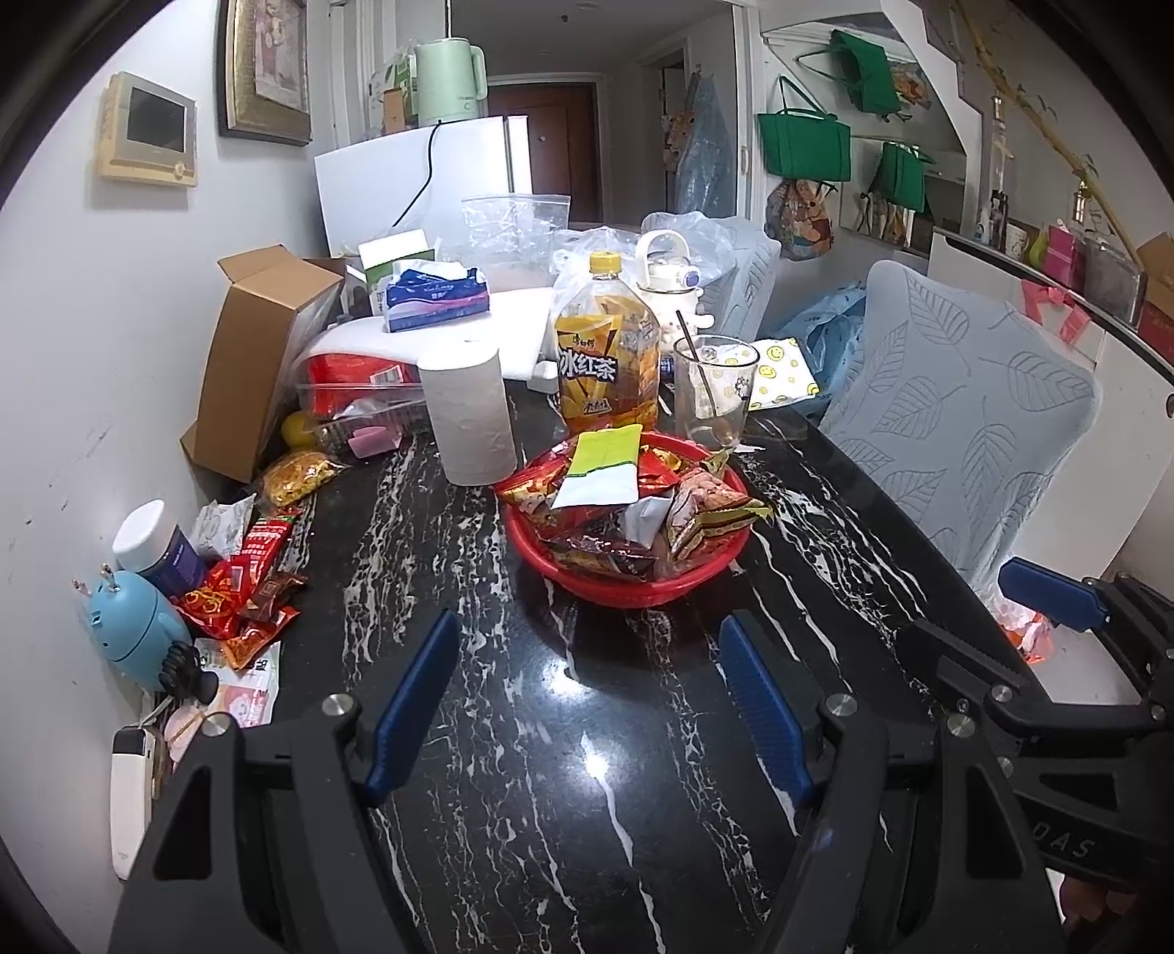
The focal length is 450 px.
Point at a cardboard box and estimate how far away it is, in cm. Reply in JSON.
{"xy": [279, 303], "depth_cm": 34.9}
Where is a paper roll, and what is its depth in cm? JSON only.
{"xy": [462, 382], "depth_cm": 36.6}
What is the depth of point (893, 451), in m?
0.575
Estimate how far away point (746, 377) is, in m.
0.392
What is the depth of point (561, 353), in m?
0.429
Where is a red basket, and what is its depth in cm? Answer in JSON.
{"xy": [601, 591], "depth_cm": 26.6}
